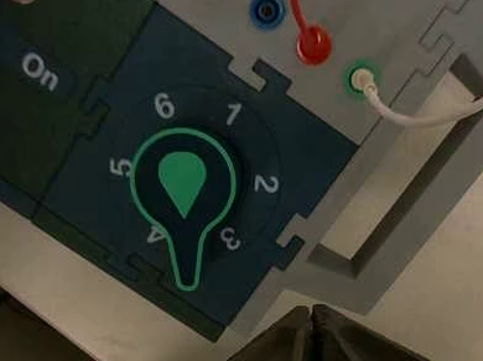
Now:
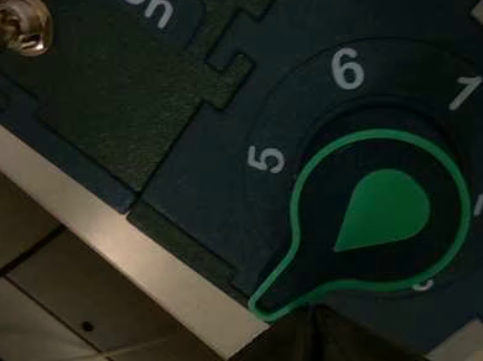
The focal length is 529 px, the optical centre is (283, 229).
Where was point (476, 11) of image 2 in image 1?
[230, 67]
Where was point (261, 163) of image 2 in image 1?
[119, 170]
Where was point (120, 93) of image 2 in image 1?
[25, 133]
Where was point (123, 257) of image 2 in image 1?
[39, 300]
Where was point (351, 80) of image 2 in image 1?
[167, 113]
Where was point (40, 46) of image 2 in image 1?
out of view
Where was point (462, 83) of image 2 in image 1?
[231, 108]
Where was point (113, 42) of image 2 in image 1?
[20, 101]
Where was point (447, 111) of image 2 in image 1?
[226, 126]
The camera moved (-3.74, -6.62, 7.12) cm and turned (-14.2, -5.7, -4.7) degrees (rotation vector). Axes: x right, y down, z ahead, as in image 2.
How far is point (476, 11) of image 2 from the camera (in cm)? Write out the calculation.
In image 1: (230, 67)
Lens distortion: small
With the camera's turn undone = (230, 67) rotated by (14.2, 5.7, 4.7) degrees = (301, -93)
Disparity in x = 301 - 476 = -175 px
Pixels from centre = 301 - 283 = 18 px
Depth = (focal length * move right - pixels from centre * move ahead) / disparity = (529 * (-3.74) - 18 * 7.12) / (-175) = (-1978.46 - 128.16) / (-175) = -2106.62 / (-175) = 12.0 cm
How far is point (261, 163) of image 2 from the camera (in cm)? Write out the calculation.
In image 1: (119, 170)
Lens distortion: small
With the camera's turn undone = (119, 170) rotated by (14.2, 5.7, 4.7) degrees = (178, 22)
Disparity in y = 22 - 163 = -141 px
Pixels from centre = 22 - 229 = -207 px
Depth = (focal length * move down - pixels from centre * move ahead) / disparity = (529 * (-6.62) - (-207) * 7.12) / (-141) = (-3501.98 - (-1473.84)) / (-141) = -2028.14 / (-141) = 14.4 cm
